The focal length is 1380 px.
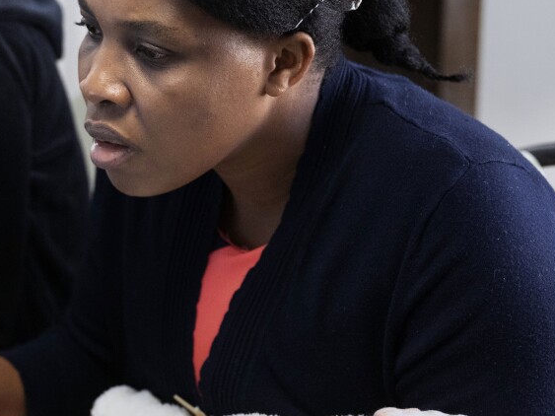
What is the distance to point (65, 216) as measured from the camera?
1.95m

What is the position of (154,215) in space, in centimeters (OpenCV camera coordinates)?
(-14, 1, 154)

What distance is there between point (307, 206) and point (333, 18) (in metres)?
0.19

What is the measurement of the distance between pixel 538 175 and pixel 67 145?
79cm

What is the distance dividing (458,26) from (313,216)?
128cm

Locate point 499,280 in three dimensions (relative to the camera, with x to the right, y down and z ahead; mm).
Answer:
(198, 65, 1259)

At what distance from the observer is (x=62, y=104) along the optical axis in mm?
1908

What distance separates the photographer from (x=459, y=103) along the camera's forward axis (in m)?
2.62

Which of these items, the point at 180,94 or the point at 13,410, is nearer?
the point at 180,94

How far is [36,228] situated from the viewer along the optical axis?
192 centimetres

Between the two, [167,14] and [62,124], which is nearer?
[167,14]

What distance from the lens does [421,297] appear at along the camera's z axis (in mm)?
1290

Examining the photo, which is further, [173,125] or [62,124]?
[62,124]

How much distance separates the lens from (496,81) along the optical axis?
8.01ft

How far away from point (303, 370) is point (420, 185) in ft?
0.75

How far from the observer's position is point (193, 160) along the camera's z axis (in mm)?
1332

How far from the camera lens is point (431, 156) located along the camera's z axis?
4.33ft

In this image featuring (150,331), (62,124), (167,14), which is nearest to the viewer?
(167,14)

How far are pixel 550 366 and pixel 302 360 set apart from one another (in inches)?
9.9

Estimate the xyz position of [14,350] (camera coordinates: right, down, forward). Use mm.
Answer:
(-321, 174, 1662)

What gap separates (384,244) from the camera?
51.8 inches

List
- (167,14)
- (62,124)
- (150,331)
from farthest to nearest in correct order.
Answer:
(62,124)
(150,331)
(167,14)

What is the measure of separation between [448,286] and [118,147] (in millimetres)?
340
